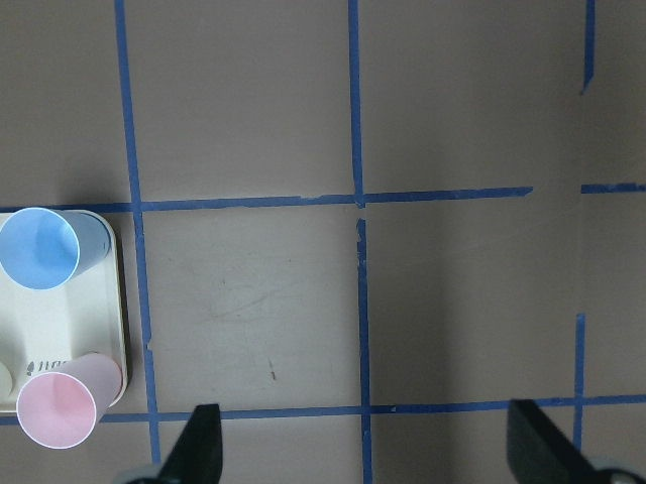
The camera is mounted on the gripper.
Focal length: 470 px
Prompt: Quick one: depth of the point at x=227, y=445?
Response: Close to 0.535 meters.

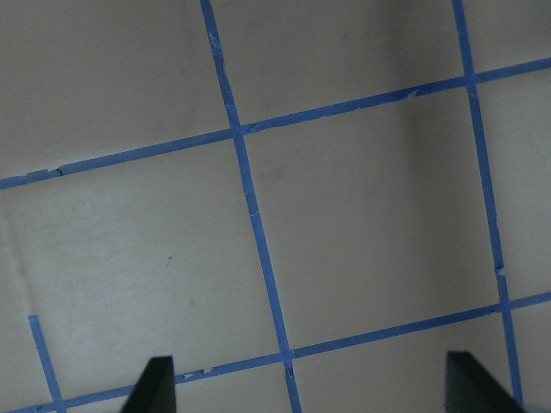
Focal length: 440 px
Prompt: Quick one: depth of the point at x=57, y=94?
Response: Close to 0.429 meters.

